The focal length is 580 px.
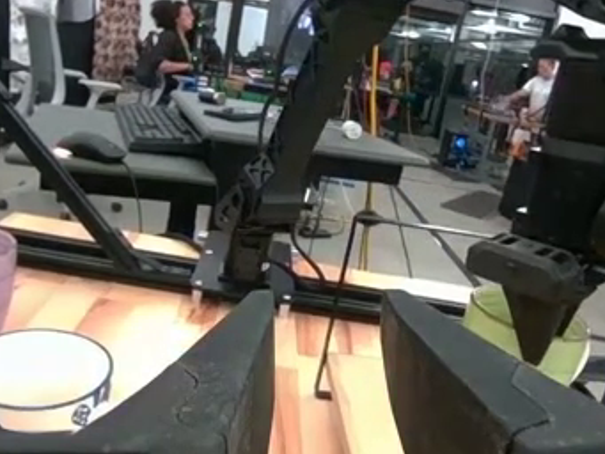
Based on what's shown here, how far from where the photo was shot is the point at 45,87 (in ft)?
9.770

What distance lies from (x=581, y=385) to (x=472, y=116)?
4804 millimetres

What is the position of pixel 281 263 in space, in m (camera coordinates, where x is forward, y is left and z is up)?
(0.723, 0.028, -0.045)

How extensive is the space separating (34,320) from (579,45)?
1.747ft

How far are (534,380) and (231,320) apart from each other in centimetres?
4.5

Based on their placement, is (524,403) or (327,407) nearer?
(524,403)

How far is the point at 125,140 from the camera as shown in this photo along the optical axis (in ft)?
3.601

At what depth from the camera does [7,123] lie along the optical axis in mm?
655

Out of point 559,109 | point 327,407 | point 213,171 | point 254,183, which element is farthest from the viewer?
point 213,171

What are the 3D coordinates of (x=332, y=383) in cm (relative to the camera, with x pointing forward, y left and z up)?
(52.4, -2.6, -14.2)

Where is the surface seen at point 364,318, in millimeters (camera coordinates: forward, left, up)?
(722, -76, -113)

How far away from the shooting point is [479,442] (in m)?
0.065

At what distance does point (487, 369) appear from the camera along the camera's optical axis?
73mm

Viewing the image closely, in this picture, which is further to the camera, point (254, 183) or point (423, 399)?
point (254, 183)

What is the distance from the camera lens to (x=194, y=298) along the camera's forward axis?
67.7 cm

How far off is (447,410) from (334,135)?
1.141 meters

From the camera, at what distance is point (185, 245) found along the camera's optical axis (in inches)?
32.02

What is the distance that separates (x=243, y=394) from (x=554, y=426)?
0.034 m

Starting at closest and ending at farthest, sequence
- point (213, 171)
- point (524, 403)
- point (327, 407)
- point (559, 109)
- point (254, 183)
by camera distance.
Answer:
point (524, 403), point (559, 109), point (327, 407), point (254, 183), point (213, 171)

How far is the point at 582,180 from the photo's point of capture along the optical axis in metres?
0.358

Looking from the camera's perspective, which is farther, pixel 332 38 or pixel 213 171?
pixel 213 171

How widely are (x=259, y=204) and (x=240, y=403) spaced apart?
1.960ft

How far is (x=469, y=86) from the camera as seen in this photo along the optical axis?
504.8 centimetres
